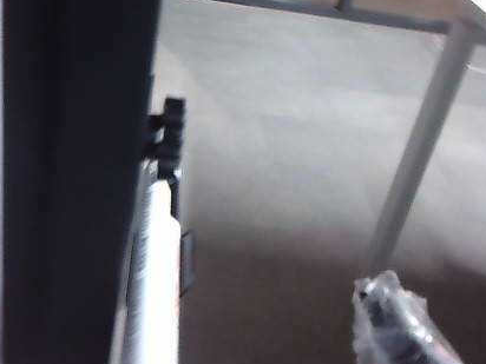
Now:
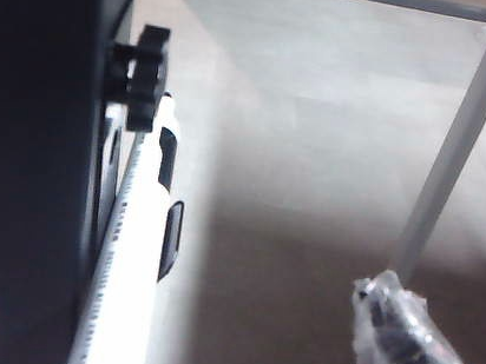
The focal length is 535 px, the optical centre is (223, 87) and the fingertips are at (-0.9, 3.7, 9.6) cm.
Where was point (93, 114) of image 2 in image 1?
[136, 175]
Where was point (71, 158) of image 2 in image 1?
[118, 210]
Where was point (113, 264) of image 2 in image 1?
[143, 289]
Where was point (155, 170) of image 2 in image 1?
[167, 206]
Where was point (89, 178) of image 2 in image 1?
[131, 223]
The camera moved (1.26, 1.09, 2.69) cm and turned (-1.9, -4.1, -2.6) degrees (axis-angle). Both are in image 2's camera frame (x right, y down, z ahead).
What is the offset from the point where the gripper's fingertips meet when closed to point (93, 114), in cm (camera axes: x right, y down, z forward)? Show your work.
Same point in image 1: (136, 175)
Lens distortion: small
Without the rotation = (136, 175) rotated by (1.9, 4.1, 2.6) degrees = (172, 153)
Shift in x = 172 - 93 = 79 px
Pixels from centre = 172 - 223 = -51 px
Depth = (focal length * move right - pixels from centre * move ahead) / shift = (535 * 1.26 - (-51) * 2.69) / 79 = (674.1 - (-137.19)) / 79 = 811.29 / 79 = 10.3 cm
Right of the camera = (x - centre x) * depth / focal length = (93 - 223) * 10.3 / 535 = -2.5 cm
Down from the camera = (y - centre y) * depth / focal length = (114 - 87) * 10.3 / 535 = 0.5 cm
Offset = (right, down, depth) - fingertips = (-2.5, 0.5, 10.3) - (-0.9, 3.7, 9.6) = (-1.6, -3.2, 0.7) cm
Between the fingers? no
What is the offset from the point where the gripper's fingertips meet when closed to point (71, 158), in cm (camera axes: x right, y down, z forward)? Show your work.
Same point in image 1: (118, 210)
Lens distortion: small
Without the rotation = (118, 210) rotated by (1.9, 4.1, 2.6) degrees = (153, 186)
Shift in x = 153 - 71 = 82 px
Pixels from centre = 153 - 223 = -70 px
Depth = (focal length * move right - pixels from centre * move ahead) / shift = (535 * 1.26 - (-70) * 2.69) / 82 = (674.1 - (-188.3)) / 82 = 862.4 / 82 = 10.5 cm
Right of the camera = (x - centre x) * depth / focal length = (71 - 223) * 10.5 / 535 = -3.0 cm
Down from the camera = (y - centre y) * depth / focal length = (158 - 87) * 10.5 / 535 = 1.4 cm
Offset = (right, down, depth) - fingertips = (-3.0, 1.4, 10.5) - (-0.9, 3.7, 9.6) = (-2.1, -2.3, 0.9) cm
Between the fingers? no
